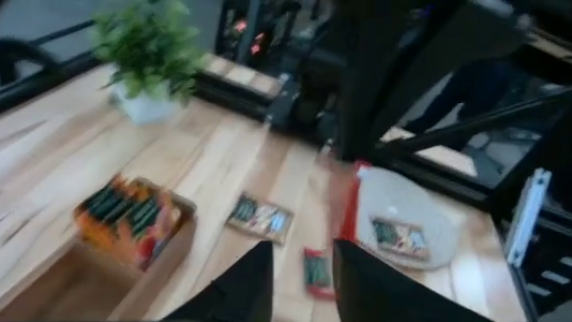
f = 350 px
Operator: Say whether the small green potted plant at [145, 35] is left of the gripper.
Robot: Yes.
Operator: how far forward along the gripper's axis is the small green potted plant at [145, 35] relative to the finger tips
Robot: About 388 mm.
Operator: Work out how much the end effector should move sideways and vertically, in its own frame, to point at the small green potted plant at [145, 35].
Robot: 177 mm to the left, 98 mm up.
